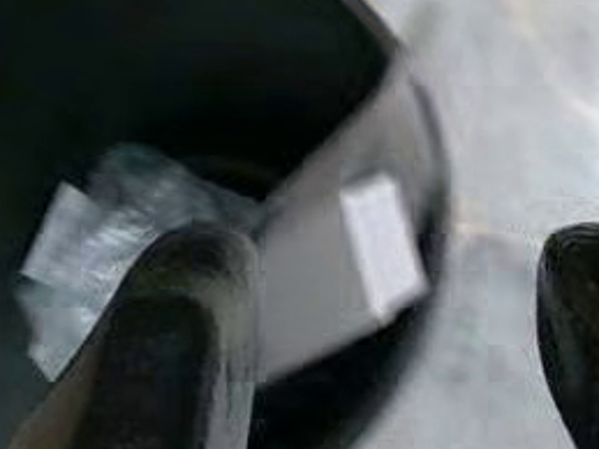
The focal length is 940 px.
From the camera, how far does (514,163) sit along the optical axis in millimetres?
692

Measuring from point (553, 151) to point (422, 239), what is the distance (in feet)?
1.021

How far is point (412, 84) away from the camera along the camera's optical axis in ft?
1.446

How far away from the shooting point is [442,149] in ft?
1.491

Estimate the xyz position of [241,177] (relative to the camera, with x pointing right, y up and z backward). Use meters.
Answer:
(-0.041, 0.034, -0.644)

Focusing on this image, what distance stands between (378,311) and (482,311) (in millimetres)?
300

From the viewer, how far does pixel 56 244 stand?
639 mm

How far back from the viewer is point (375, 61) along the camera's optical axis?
0.449 metres

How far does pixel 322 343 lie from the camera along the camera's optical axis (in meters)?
0.412

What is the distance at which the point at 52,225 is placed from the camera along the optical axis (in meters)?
0.640

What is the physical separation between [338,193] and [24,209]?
30.1cm

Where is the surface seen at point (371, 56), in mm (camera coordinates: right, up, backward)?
(34, 81, -450)

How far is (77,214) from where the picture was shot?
0.645 metres

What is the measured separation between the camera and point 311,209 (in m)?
0.409

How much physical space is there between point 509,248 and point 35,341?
33.7 centimetres

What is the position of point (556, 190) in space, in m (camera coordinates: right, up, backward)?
(0.186, 0.025, -0.688)
